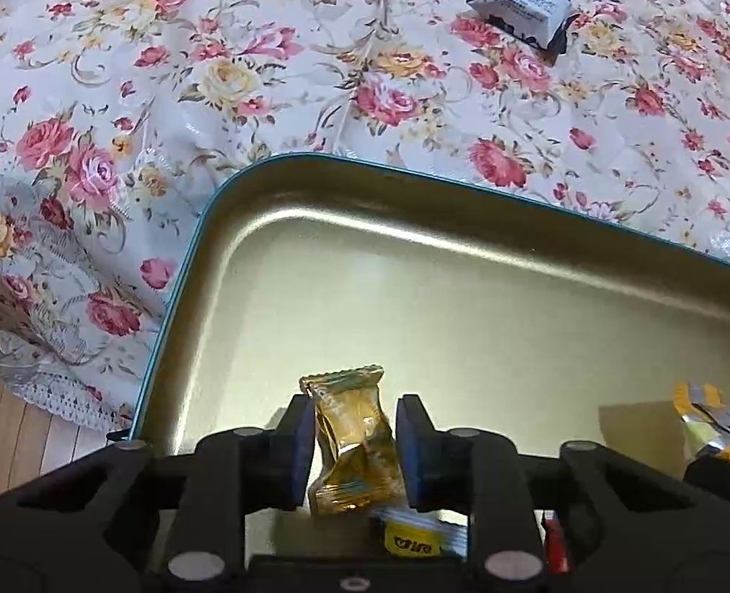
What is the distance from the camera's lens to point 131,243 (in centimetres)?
20.6

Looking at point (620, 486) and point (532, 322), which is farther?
point (532, 322)

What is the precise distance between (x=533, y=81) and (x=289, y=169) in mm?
146

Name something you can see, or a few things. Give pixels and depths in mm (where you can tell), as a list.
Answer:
- gold-wrapped candy (353, 440)
- gold tin tray (497, 310): 219 mm

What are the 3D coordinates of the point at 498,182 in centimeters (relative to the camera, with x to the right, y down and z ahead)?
(5.8, -4.9, 22.4)

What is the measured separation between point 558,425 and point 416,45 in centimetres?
19.4

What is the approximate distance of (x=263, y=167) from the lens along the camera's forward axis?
19.1 centimetres

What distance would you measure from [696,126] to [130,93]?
31.3cm

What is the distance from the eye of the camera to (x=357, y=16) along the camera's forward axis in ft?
0.832

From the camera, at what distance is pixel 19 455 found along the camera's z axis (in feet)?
2.136

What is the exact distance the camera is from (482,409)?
202 mm

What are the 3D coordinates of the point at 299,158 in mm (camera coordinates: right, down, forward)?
(-24, -51, 194)

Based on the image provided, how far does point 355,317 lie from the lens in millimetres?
208

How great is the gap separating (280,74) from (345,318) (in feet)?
0.384

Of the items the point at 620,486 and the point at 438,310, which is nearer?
the point at 620,486

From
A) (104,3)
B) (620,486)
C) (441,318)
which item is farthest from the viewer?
(104,3)

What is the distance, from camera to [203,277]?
192 mm

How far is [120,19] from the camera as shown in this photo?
23.1 centimetres
